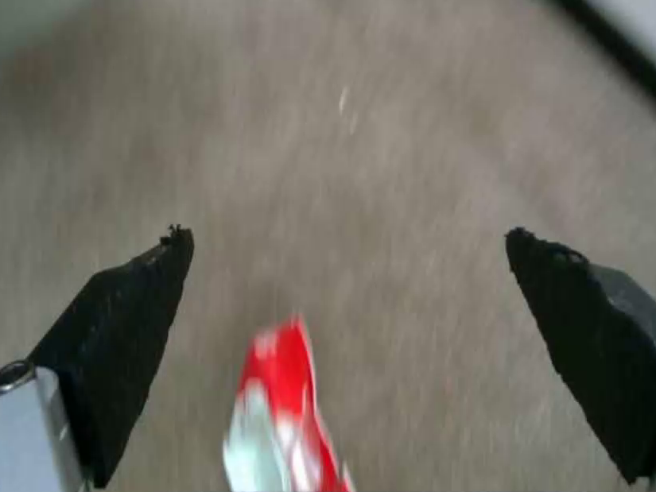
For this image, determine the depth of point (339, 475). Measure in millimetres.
300
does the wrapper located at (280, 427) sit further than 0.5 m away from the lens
No.
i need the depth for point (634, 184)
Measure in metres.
0.517
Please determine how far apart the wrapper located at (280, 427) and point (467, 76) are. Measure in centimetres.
41.2
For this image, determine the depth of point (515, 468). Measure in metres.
0.354
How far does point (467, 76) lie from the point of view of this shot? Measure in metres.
0.502
